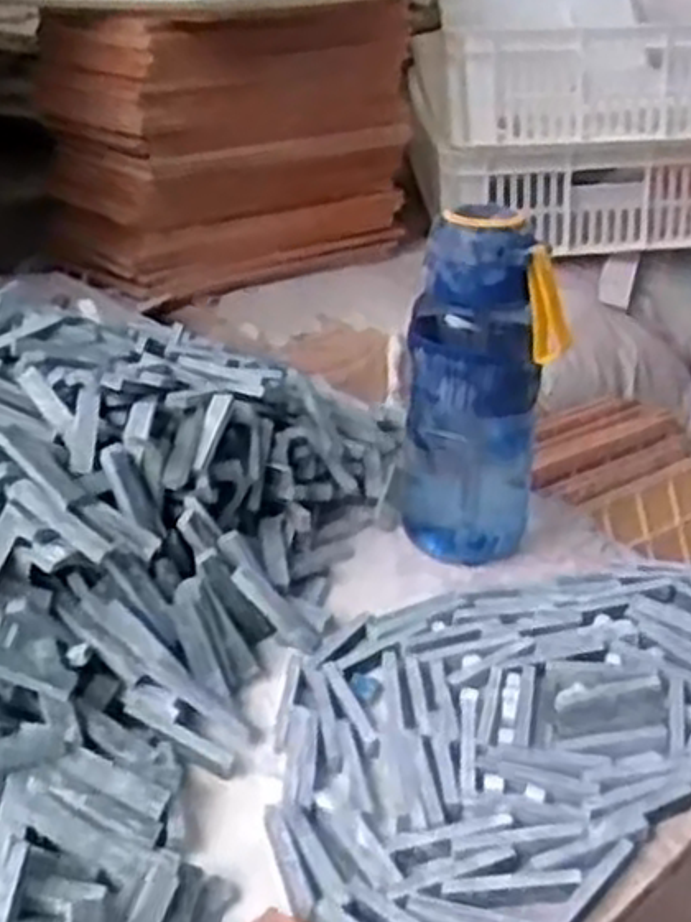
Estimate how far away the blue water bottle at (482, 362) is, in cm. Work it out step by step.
Edge pixels: (516, 213), (435, 559)
Real size ≈ 23.2 cm
Size in the image = sqrt((516 - 435)^2 + (559 - 213)^2) = 355 px
Focal length ≈ 1160 px
Depth = focal length * real size / size in the image = 1160 * 23.2 / 355 = 75.8 cm
